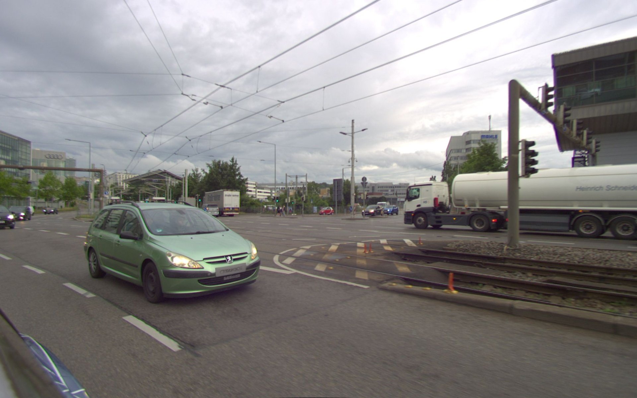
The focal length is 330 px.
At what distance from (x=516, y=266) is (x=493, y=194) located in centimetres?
1048

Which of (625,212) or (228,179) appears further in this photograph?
(228,179)

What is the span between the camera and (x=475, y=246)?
11.3 m

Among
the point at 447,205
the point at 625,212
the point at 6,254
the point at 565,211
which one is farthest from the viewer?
the point at 447,205

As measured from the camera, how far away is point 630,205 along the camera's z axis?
14.4m

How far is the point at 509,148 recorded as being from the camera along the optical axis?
35.4 ft

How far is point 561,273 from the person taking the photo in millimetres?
7403

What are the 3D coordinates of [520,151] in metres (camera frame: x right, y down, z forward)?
(6.62, -1.45, 10.57)

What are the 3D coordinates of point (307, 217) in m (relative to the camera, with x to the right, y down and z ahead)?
(-0.98, 3.13, 54.67)

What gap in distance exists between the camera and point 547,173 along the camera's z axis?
16.8 m

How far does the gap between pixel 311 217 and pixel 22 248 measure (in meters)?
44.4

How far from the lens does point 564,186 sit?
16.0 m

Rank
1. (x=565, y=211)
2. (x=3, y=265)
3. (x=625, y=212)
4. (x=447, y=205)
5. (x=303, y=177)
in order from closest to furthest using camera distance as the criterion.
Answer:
(x=3, y=265)
(x=625, y=212)
(x=565, y=211)
(x=447, y=205)
(x=303, y=177)

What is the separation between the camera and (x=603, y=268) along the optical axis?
8.06 m

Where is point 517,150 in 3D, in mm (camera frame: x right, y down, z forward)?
(6533, -1486, 10597)

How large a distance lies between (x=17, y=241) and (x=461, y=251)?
58.1ft

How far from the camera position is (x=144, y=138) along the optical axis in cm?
2544

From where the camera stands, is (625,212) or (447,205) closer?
(625,212)

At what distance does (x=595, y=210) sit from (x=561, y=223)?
140 centimetres

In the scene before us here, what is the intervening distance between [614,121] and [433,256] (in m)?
33.3

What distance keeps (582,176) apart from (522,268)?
1107 cm

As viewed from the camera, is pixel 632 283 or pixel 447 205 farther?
pixel 447 205

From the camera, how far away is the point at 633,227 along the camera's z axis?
46.5ft
